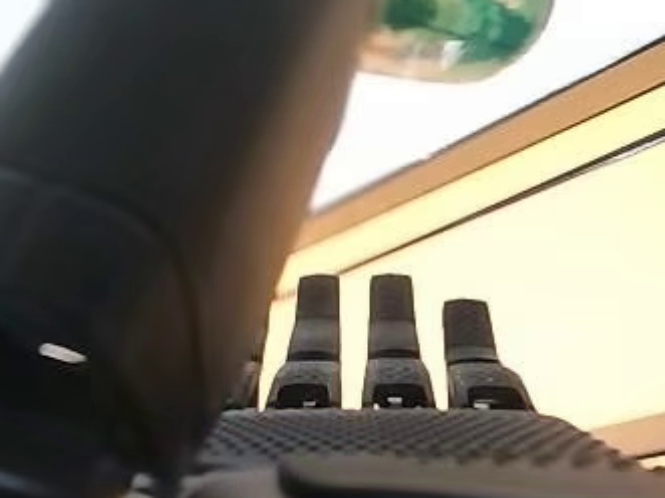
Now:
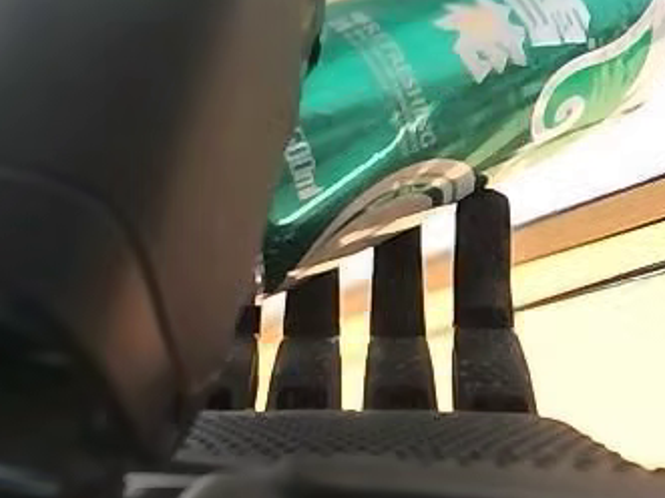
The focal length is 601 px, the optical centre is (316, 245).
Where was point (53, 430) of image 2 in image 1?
on the gripper
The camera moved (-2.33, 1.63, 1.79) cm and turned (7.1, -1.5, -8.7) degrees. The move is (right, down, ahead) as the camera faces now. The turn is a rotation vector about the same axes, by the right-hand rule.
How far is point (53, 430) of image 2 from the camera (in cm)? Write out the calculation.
In image 1: it moves with the camera, so can't triangulate
Depth ≈ 5.1 cm
